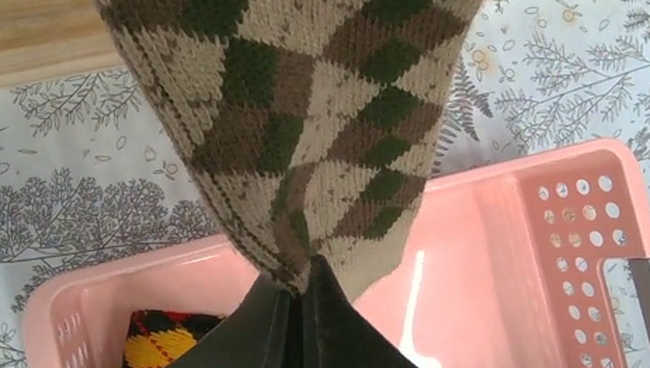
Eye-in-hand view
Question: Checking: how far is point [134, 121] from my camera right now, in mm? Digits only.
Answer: 319

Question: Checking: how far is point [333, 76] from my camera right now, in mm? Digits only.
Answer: 120

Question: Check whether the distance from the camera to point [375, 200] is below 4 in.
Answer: No.

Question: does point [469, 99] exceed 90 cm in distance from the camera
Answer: No.

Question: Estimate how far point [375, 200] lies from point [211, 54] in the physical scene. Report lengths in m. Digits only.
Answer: 0.07

